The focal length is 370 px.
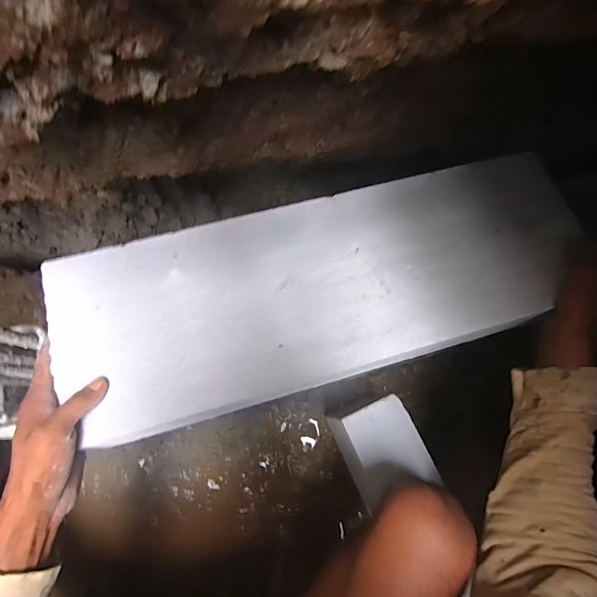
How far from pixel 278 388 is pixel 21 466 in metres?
0.224

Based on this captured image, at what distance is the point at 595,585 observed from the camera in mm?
317

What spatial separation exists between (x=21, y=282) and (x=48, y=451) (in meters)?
0.345

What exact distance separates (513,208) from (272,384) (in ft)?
1.172

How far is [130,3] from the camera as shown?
125 mm

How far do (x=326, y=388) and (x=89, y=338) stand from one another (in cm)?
49.8

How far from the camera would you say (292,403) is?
29.37 inches

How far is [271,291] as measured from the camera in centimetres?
39.6

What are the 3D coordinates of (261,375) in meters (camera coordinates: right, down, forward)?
(-0.038, 0.077, 0.370)

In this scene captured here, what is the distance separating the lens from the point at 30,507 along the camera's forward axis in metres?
0.290

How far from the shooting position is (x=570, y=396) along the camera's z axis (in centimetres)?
36.2

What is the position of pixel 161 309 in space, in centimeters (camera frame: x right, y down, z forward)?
(-14.5, 1.2, 38.4)

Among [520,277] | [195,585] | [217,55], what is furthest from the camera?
[195,585]

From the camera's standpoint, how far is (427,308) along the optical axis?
399 mm

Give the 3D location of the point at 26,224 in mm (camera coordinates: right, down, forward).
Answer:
(-453, -123, 597)

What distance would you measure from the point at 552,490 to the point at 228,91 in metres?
0.443

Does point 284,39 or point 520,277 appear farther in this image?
point 520,277

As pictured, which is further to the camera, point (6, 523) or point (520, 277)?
point (520, 277)

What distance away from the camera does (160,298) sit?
15.21 inches

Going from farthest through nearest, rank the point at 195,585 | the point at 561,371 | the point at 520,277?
1. the point at 195,585
2. the point at 520,277
3. the point at 561,371

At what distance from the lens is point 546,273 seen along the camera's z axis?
42.0cm

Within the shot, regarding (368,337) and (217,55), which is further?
(368,337)

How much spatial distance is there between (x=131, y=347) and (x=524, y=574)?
1.370ft
